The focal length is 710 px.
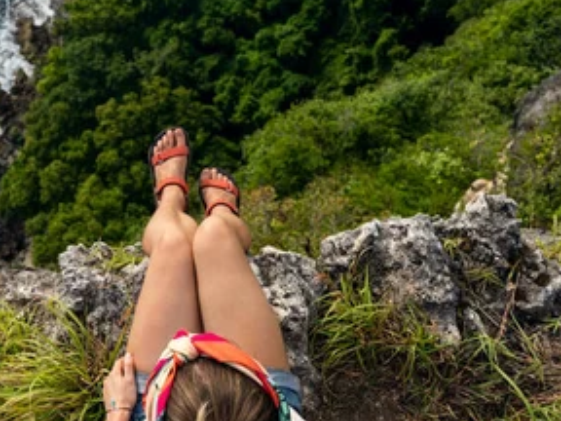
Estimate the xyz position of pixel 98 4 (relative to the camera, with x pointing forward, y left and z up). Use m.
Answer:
(24.26, 6.39, 7.21)

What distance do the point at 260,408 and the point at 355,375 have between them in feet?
6.35

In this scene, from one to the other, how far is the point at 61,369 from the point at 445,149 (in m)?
9.86

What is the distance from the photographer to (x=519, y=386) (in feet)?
14.9

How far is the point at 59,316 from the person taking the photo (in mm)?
4692

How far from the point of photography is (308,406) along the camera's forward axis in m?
4.57

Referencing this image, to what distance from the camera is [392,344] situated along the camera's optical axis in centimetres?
468

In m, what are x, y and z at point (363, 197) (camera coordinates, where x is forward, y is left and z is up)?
(12.72, -1.45, 0.23)

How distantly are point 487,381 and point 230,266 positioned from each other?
5.78 feet

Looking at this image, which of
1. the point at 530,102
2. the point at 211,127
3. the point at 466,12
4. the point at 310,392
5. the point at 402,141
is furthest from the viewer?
the point at 211,127

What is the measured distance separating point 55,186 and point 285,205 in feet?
36.7

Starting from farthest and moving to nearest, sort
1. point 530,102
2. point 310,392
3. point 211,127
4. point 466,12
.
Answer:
point 211,127 → point 466,12 → point 530,102 → point 310,392

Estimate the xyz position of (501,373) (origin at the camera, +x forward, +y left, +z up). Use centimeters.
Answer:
(442, -133, -98)

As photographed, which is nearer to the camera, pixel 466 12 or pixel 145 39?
pixel 466 12

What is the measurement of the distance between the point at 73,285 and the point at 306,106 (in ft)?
45.5

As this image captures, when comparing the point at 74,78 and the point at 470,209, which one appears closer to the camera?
the point at 470,209

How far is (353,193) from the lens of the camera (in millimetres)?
12904

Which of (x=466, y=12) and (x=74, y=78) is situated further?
(x=74, y=78)

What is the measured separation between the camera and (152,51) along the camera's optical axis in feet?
77.3

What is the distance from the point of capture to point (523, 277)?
5029 millimetres

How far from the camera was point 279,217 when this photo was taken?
37.6 feet

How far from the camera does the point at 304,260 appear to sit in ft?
16.5

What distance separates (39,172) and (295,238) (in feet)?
50.1
